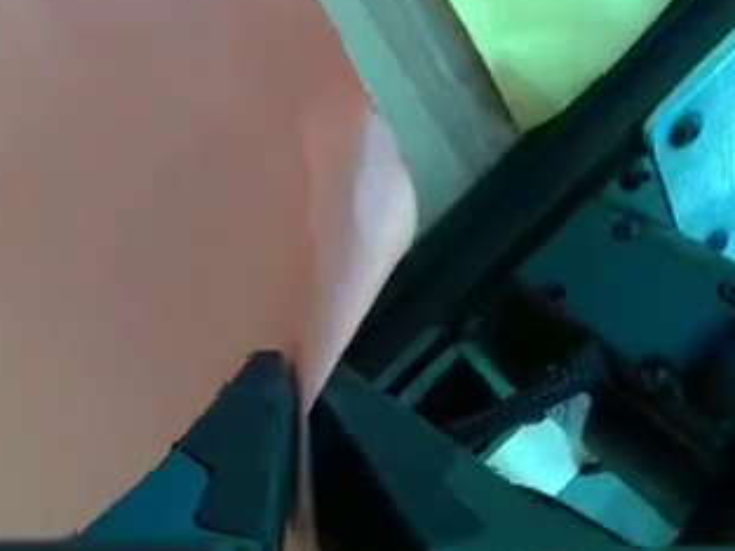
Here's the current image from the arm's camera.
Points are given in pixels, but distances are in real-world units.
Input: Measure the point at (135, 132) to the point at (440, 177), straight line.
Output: about 80 mm
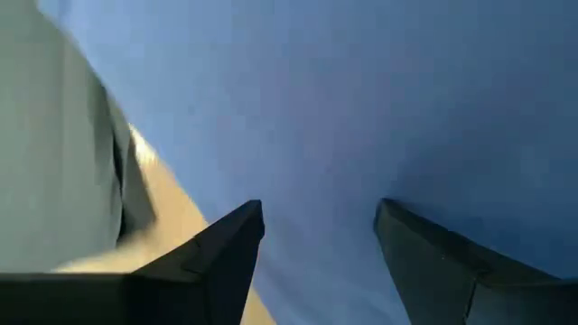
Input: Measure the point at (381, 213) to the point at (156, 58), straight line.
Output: about 119 mm
